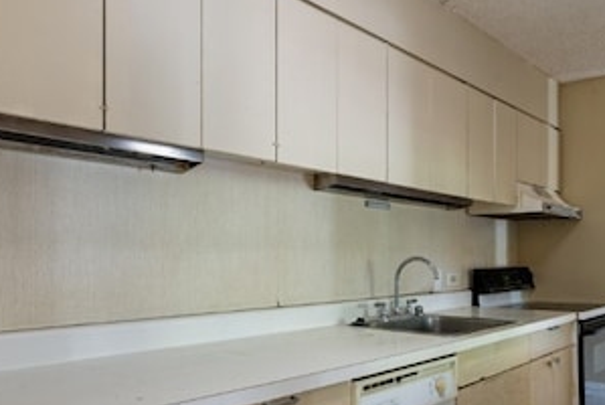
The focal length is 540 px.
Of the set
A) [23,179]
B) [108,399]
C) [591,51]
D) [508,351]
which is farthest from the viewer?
[591,51]

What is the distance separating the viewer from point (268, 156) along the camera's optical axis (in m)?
1.81

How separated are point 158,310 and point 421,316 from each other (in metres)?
1.39

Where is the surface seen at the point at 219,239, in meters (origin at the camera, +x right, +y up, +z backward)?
(-0.30, -0.15, -1.97)

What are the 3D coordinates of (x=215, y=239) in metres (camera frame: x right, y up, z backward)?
(-0.31, -0.14, -1.96)

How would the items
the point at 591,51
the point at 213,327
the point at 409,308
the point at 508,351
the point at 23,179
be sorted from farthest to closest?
the point at 591,51, the point at 409,308, the point at 508,351, the point at 213,327, the point at 23,179

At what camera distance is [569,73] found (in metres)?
3.64

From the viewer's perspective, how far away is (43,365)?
4.88 ft

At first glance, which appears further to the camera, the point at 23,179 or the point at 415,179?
the point at 415,179

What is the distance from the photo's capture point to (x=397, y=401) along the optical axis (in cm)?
163

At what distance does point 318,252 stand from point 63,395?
134 centimetres

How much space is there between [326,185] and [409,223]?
0.83 metres

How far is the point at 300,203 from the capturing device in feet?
7.51

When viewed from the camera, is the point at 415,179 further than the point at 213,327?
Yes

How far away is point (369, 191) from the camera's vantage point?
244 centimetres

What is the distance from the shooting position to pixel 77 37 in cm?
139

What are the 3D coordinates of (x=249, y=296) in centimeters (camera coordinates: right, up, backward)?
(-20, -37, -205)

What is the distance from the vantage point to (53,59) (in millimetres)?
1342

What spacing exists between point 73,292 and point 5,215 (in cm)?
28

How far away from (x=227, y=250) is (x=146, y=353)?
1.59ft

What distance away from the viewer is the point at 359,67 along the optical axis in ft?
7.16

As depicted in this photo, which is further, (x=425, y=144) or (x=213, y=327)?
(x=425, y=144)

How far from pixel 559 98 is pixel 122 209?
326 centimetres
